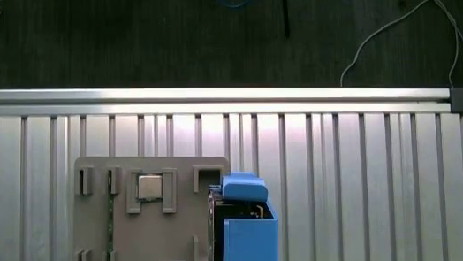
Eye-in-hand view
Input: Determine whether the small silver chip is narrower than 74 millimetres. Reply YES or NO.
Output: YES
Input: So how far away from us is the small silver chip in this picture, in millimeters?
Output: 463
